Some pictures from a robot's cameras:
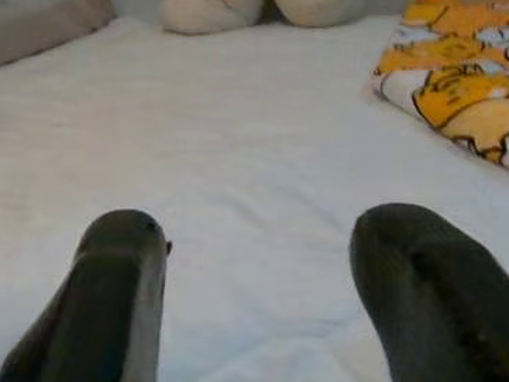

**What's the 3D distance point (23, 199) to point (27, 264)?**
around 123 mm

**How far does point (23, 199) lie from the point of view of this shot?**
around 574 mm

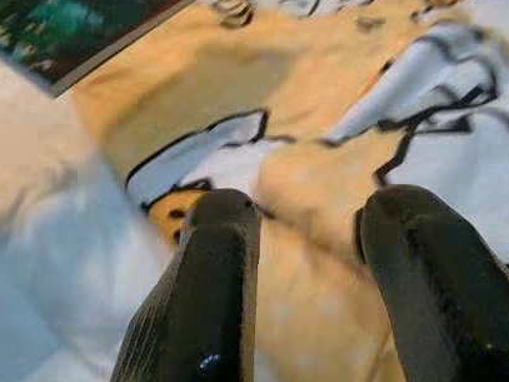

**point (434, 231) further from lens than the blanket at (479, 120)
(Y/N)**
N

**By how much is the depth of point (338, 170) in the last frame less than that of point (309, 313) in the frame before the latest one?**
115 mm

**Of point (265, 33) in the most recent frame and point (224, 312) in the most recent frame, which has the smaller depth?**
point (224, 312) in the most recent frame

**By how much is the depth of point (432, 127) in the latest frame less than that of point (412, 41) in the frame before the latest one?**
723 mm

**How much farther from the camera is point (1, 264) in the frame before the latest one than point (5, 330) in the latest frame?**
156 mm

